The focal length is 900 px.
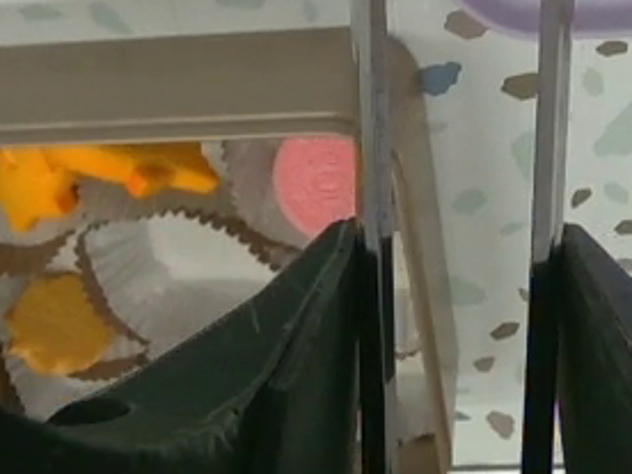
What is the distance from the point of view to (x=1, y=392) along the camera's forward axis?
1.311 ft

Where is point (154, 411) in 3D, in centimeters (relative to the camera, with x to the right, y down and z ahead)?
(-1.3, 1.4, 7.8)

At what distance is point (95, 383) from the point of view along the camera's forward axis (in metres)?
0.42

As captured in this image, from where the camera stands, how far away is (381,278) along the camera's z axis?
134 millimetres

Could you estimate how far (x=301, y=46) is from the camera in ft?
0.97

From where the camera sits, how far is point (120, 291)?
370 mm

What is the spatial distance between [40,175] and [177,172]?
0.180ft

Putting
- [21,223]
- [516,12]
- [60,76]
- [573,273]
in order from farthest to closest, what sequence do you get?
[21,223] > [60,76] > [516,12] > [573,273]

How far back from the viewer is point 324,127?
0.26 metres

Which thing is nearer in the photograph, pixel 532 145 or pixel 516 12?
pixel 516 12

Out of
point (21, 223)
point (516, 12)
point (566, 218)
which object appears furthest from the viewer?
point (21, 223)

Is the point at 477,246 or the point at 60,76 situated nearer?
the point at 60,76

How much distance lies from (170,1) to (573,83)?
140 millimetres

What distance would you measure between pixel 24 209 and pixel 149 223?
45 mm

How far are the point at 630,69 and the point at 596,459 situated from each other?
22.8 centimetres

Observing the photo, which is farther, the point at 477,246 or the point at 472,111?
the point at 477,246

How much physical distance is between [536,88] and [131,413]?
0.822ft

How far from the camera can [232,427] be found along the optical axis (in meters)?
0.07

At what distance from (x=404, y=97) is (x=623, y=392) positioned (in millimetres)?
241

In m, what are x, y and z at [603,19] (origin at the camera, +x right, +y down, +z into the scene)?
(0.093, -0.070, 0.277)

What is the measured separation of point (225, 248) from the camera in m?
0.37

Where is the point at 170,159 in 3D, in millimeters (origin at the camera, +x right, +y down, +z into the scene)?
(-47, -27, 311)

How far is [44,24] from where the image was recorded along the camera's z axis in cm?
32.2
